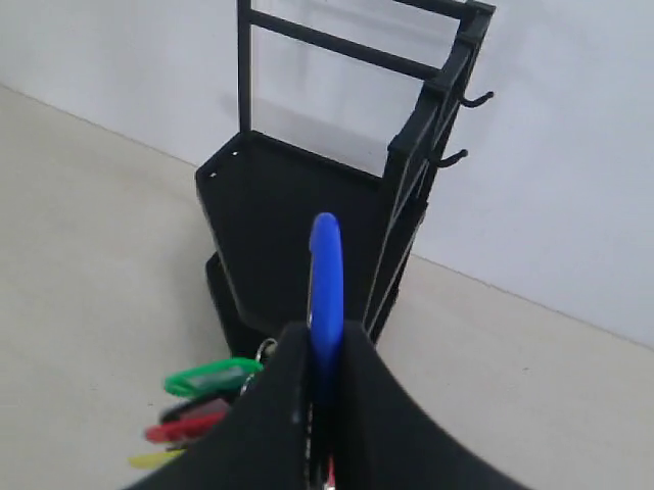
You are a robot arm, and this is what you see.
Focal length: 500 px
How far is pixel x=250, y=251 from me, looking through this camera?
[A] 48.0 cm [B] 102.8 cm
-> A
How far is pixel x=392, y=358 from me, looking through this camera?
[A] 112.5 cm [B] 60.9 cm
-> B
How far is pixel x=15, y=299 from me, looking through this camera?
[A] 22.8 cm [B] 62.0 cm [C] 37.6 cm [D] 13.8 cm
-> B
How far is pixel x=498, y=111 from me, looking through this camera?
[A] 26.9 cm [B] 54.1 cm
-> B
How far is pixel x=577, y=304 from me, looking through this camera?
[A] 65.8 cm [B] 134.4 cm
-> A
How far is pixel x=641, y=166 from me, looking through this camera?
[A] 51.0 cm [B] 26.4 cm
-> A
